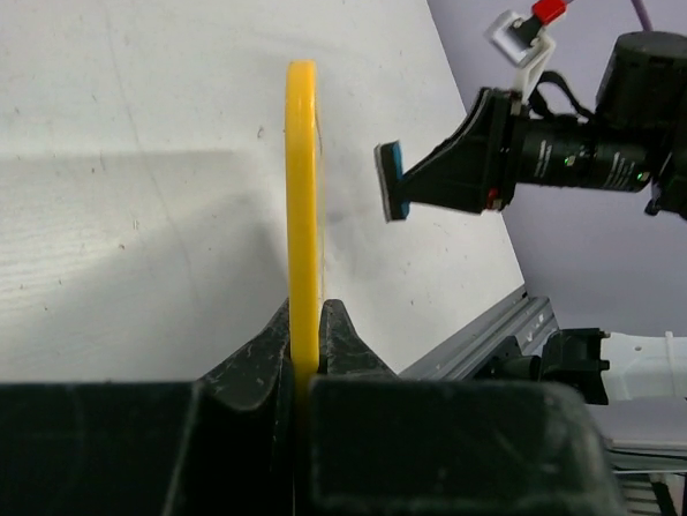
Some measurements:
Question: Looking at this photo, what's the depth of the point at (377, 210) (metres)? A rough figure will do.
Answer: about 0.53 m

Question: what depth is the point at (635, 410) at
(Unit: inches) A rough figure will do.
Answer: about 31 in

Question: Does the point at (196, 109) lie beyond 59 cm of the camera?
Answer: no

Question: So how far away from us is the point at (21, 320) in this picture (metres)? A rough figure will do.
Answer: about 0.25 m

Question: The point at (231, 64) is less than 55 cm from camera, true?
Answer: yes

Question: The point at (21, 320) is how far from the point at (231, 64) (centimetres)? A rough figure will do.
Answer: about 29 cm

